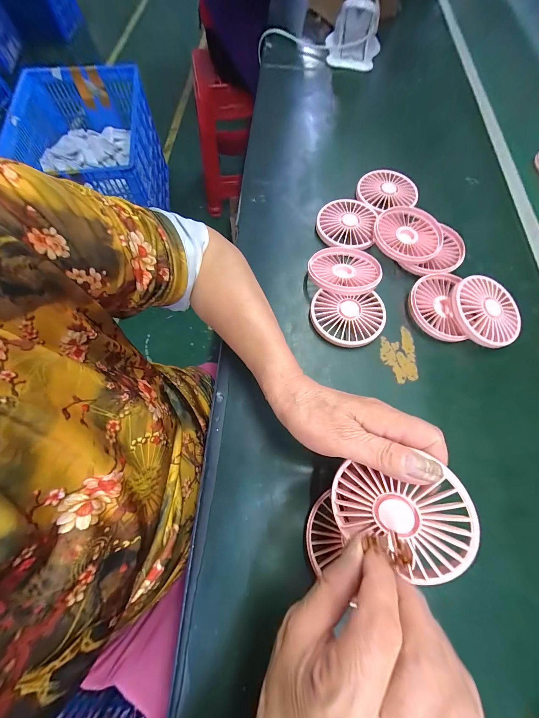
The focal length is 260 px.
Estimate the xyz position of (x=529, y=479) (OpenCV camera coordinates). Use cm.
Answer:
(25.3, 11.7, 24.9)

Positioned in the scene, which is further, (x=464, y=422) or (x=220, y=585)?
(x=464, y=422)

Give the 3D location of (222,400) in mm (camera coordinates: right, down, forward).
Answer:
(-51, 45, 281)

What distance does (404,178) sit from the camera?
1.281 feet

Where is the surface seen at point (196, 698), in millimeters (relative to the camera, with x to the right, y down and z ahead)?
(-55, 256, 193)

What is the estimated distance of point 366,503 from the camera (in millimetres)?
183

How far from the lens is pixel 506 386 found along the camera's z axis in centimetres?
27.9

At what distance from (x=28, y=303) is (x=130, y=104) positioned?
123.2 centimetres

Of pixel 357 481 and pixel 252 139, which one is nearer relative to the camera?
pixel 357 481

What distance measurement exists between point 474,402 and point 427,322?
0.100 meters

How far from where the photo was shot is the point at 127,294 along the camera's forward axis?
20.9cm

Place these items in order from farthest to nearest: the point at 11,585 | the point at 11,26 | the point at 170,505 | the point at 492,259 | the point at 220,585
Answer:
the point at 11,26 > the point at 492,259 > the point at 170,505 > the point at 220,585 > the point at 11,585

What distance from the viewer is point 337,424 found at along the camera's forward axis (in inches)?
6.79

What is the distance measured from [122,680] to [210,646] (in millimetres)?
286

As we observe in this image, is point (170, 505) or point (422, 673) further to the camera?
point (170, 505)

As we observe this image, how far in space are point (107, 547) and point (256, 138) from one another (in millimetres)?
719

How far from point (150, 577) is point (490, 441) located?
36.8 centimetres

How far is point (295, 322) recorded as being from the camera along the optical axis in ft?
1.027

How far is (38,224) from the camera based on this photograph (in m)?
0.145

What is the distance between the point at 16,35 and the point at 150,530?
196.3cm

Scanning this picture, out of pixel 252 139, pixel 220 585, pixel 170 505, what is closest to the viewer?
pixel 220 585

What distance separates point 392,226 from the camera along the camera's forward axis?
1.171ft

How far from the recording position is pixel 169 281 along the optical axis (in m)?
0.235
